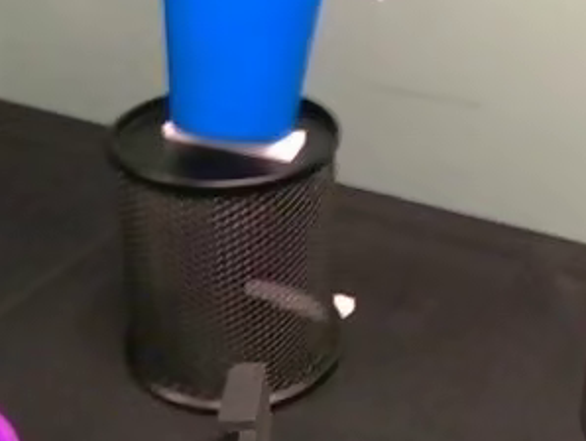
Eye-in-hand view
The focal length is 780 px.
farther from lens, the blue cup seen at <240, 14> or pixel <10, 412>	Pixel <10, 412>
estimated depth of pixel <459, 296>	0.37 m
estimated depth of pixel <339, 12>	0.73 m
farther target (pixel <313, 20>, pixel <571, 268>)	Pixel <571, 268>
